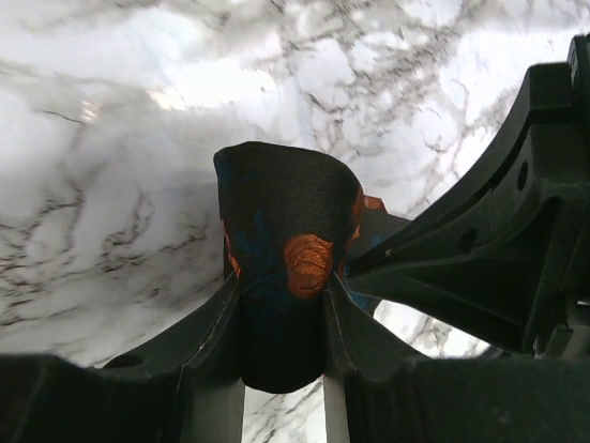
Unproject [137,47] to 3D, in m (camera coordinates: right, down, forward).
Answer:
(-0.066, -0.073, 0.176)

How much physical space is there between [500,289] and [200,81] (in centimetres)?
15.5

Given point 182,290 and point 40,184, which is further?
point 182,290

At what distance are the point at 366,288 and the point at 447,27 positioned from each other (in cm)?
22.5

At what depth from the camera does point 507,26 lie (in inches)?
14.30

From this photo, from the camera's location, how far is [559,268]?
0.376ft

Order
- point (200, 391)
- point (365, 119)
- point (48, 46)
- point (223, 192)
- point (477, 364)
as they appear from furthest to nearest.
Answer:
point (365, 119), point (48, 46), point (223, 192), point (200, 391), point (477, 364)

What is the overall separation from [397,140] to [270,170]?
18.2cm

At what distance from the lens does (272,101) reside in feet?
0.718

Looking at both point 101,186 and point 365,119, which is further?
point 365,119

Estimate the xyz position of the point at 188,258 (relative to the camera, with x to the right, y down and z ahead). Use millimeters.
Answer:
(-49, 17, 196)

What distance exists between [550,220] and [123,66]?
0.165 meters

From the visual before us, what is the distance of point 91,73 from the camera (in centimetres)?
16.6

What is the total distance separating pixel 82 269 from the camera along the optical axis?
169mm

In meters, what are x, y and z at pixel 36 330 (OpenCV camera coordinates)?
(-0.099, 0.042, 0.160)

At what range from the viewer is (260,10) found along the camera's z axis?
21.1 cm

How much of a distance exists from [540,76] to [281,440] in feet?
0.719

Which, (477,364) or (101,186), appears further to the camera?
(101,186)

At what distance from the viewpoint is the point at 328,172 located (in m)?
0.124

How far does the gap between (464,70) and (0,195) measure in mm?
316

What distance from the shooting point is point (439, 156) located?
313mm

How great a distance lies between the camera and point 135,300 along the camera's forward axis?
7.17 inches

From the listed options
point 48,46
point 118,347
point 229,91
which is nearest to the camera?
point 48,46
